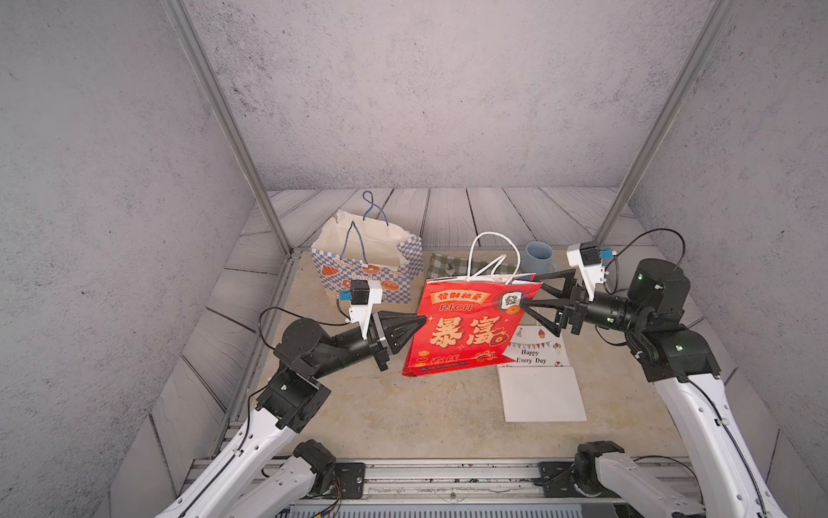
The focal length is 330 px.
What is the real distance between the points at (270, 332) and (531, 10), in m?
1.10
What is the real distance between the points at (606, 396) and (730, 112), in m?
0.72
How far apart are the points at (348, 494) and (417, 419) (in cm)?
22.0
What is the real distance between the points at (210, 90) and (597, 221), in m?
1.25
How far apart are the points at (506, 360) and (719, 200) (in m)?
0.62
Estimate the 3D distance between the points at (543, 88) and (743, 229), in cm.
55.9
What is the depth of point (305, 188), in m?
1.08
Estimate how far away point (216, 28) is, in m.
0.75
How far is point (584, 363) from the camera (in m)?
0.94
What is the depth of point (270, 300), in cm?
114.3
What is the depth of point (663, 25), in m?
0.75
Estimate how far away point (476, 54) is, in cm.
79.2
